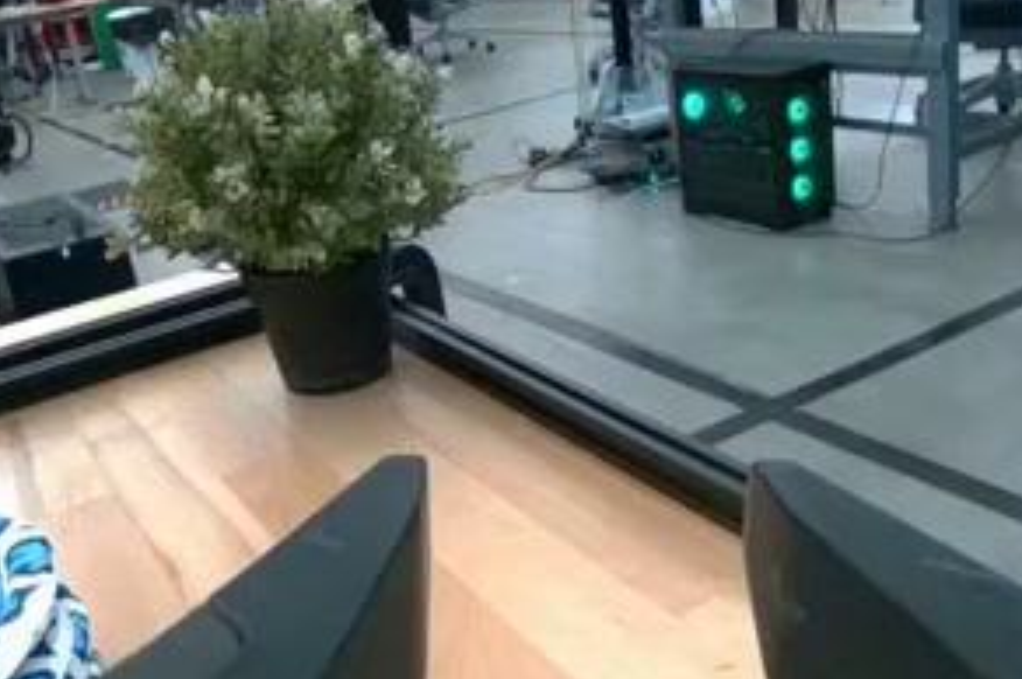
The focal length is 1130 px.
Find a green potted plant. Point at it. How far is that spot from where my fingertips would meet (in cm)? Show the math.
Where the fingertips would meet: pixel (589, 528), depth ≈ 10.9 cm
Green potted plant: pixel (299, 159), depth ≈ 56.8 cm
Forward = object depth - fingertip depth = 56.8 - 10.9 = 45.9 cm
Right of the fingertips ≈ -10.2 cm
Down from the fingertips ≈ -10.8 cm
Straight-line distance = √(forward² + right² + down²) = √(45.9² + (-10.2)² + (-10.8)²) = 48.2 cm
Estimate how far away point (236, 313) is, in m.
0.78
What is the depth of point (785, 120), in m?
3.48
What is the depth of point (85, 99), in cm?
476.7
